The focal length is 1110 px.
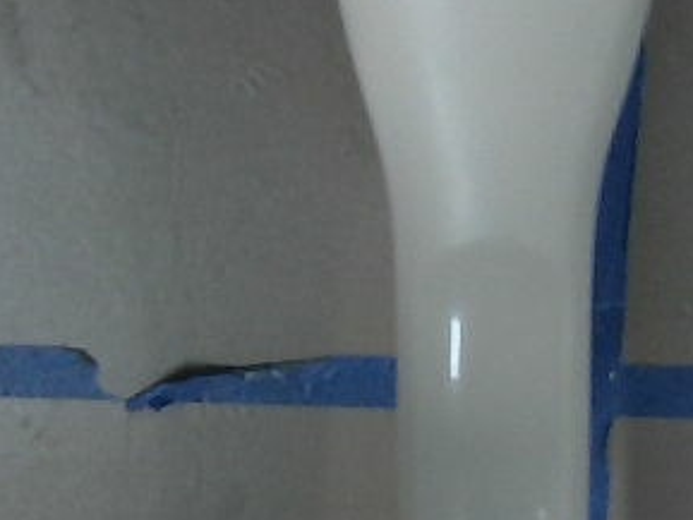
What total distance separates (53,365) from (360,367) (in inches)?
2.07

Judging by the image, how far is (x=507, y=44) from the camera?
0.115 metres

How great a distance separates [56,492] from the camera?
0.203 m

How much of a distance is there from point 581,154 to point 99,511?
12.3 cm

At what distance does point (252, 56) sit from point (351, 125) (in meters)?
0.019

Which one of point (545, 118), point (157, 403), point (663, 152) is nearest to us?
point (545, 118)

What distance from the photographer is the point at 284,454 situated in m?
0.196

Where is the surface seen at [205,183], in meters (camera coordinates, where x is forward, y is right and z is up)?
(0.179, -0.023, 0.012)

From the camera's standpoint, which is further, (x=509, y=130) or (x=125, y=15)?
(x=125, y=15)

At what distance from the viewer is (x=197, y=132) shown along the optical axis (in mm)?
176

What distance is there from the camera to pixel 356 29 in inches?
4.92

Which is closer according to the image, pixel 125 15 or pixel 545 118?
pixel 545 118

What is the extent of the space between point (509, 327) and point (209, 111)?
0.073 metres

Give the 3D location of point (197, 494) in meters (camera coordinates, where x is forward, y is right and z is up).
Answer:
(0.200, -0.026, -0.042)

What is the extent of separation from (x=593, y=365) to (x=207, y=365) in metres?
0.065

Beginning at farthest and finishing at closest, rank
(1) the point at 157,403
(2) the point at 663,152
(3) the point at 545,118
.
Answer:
1. (1) the point at 157,403
2. (2) the point at 663,152
3. (3) the point at 545,118

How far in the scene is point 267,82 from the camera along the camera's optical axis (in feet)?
0.564

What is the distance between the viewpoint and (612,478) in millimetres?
192

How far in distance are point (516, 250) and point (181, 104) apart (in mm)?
74

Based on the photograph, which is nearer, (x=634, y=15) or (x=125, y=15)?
(x=634, y=15)

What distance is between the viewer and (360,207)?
178mm

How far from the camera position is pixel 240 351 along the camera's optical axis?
7.46 inches

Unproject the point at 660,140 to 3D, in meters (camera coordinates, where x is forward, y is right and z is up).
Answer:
(0.169, 0.049, 0.019)
